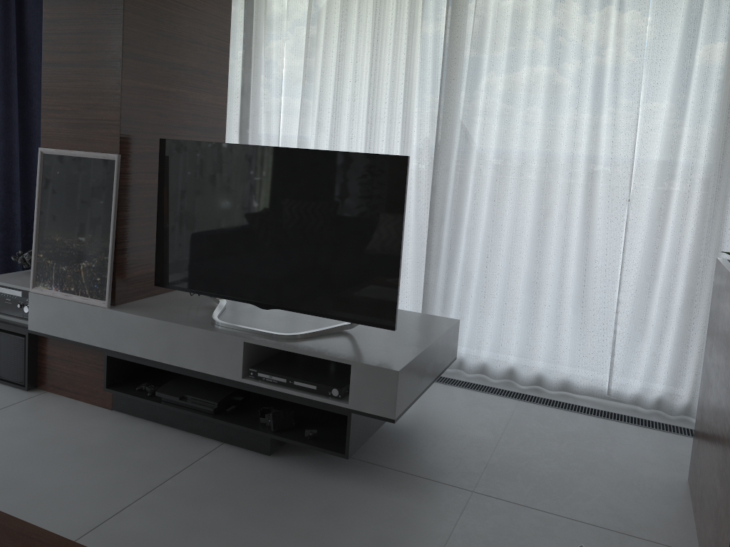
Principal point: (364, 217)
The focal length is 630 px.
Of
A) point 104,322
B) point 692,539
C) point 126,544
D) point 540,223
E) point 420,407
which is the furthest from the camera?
point 540,223

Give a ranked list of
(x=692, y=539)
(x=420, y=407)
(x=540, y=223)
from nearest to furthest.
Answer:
(x=692, y=539), (x=420, y=407), (x=540, y=223)

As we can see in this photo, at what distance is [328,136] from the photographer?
13.6ft

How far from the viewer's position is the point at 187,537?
206cm

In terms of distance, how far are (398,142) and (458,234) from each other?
69 centimetres

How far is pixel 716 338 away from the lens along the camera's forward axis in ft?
7.75

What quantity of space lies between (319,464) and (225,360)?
577 mm

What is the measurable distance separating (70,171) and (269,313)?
3.77 ft

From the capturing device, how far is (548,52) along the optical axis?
11.6ft

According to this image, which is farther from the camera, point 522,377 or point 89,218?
point 522,377

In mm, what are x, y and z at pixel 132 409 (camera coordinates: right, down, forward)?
(-1074, 888, 2914)

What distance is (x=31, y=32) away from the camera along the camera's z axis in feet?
13.7

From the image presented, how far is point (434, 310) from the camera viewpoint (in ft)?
12.7

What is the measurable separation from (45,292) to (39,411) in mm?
548

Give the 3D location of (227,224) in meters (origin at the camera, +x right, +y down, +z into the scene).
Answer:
(-0.61, 0.03, 2.82)

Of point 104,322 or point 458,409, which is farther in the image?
point 458,409

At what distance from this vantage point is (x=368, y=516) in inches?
88.7

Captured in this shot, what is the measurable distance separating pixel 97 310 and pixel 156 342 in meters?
0.36

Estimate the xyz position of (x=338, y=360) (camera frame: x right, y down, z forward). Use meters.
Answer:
(-0.10, 0.55, 2.41)

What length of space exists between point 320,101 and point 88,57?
155cm

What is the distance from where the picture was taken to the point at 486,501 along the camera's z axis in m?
2.41

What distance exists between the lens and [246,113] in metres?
4.34
